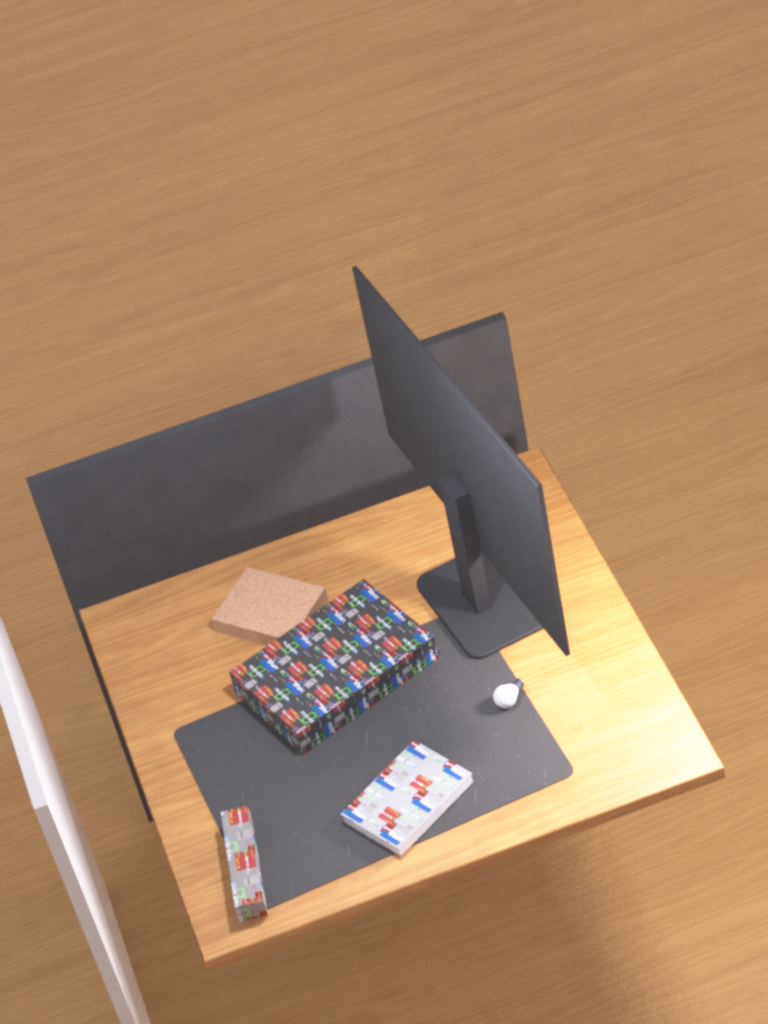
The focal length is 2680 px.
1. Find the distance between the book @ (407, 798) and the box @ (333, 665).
0.9ft.
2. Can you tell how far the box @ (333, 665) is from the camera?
14.1ft.
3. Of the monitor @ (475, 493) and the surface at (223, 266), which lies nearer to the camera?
The monitor @ (475, 493).
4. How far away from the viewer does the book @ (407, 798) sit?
13.5ft.
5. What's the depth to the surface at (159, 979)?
16.0ft.
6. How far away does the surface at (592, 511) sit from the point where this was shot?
18.1ft.
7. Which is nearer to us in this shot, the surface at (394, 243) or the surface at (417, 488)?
The surface at (417, 488).
